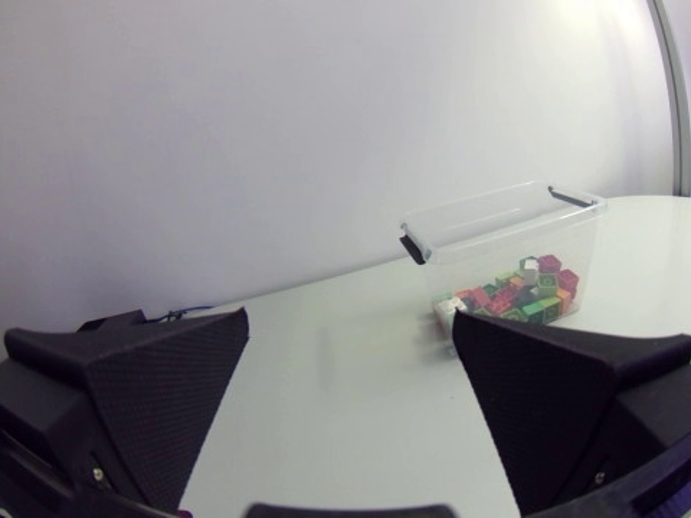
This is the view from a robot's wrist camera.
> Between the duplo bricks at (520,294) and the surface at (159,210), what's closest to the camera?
duplo bricks at (520,294)
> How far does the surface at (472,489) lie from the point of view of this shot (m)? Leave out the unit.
0.243
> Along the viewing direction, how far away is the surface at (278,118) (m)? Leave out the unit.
0.657
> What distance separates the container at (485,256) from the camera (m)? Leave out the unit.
0.342
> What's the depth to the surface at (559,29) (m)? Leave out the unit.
0.619
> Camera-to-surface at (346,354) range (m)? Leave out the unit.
0.507
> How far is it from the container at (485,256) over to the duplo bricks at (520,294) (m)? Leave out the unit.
0.103
